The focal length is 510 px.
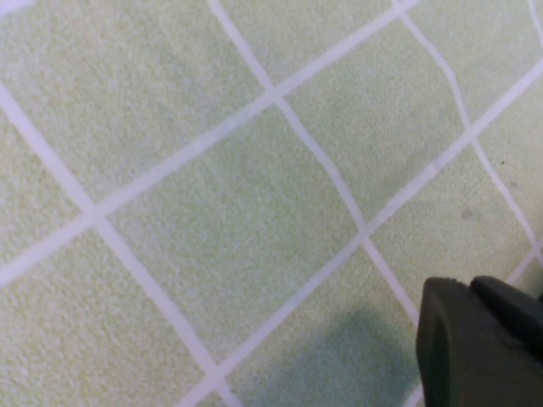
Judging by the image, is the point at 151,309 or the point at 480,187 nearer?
the point at 151,309

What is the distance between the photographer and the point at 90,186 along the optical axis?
3.58 inches

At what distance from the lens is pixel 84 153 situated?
0.09 metres

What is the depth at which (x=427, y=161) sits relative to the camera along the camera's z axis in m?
0.13

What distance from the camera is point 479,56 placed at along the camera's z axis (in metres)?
0.14

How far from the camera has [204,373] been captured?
0.10m

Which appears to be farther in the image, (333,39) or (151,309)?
(333,39)

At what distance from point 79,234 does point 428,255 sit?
82 mm

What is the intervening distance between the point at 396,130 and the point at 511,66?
0.163ft

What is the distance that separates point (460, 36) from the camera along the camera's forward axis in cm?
13.9

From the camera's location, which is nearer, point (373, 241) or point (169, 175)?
point (169, 175)

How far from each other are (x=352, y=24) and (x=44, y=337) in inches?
3.71

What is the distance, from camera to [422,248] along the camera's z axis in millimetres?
126

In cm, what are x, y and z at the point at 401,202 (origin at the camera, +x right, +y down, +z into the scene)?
(3.2, -0.2, 12.4)

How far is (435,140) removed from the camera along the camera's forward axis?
0.429 ft

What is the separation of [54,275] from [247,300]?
0.118 ft

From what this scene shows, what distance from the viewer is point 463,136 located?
13.6 centimetres

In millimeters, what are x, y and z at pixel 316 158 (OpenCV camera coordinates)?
(11, -11, 113)

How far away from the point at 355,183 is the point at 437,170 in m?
0.03

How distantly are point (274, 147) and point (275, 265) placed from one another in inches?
0.98

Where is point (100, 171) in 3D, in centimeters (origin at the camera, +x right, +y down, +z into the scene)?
(-3.0, -0.7, 9.2)
